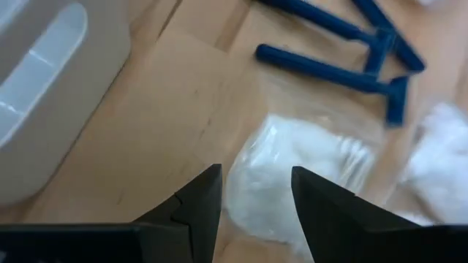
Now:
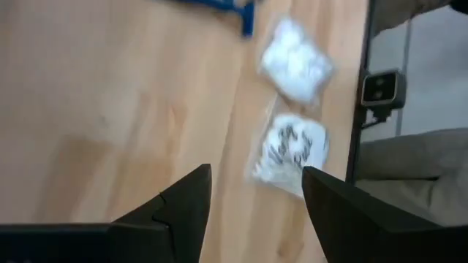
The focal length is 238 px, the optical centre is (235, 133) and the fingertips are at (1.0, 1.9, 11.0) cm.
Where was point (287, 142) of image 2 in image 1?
out of view
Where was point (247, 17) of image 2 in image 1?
[396, 99]
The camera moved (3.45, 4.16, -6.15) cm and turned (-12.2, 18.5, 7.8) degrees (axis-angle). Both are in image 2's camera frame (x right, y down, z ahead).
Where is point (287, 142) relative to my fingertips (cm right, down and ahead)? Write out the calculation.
Same point in image 1: out of view, so can't triangulate
Depth ≈ 24.9 cm
Right of the camera = (x − centre x) × depth / focal length = (287 − 235) × 24.9 / 238 = 5.4 cm
Down from the camera = (y − centre y) × depth / focal length = (142 − 133) × 24.9 / 238 = 0.9 cm
Offset = (right, down, depth) − fingertips = (5.4, 0.9, 24.9) − (1.0, 1.9, 11.0) = (4.4, -1.0, 13.9) cm
Would the fingertips close on that exact spot? no
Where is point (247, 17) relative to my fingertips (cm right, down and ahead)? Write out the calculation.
Same point in image 1: (396, 99)
Lens distortion: small
Corrected for the turn = (396, 99) rotated by (12.2, -18.5, -7.8) degrees = (299, 38)
Parallax in x = 299 − 247 = 52 px
Pixels from centre = 299 − 235 = 64 px
Depth = (focal length × move right − pixels from centre × move ahead) / parallax = (238 × 3.45 − 64 × (-6.15)) / 52 = (821.1 − (-393.6)) / 52 = 1214.7 / 52 = 23.4 cm
Right of the camera ≈ 1.1 cm
Down from the camera ≈ -11.6 cm
Offset = (right, down, depth) − fingertips = (1.1, -11.6, 23.4) − (1.0, 1.9, 11.0) = (0.1, -13.5, 12.4) cm
Would the fingertips close on that exact spot? no
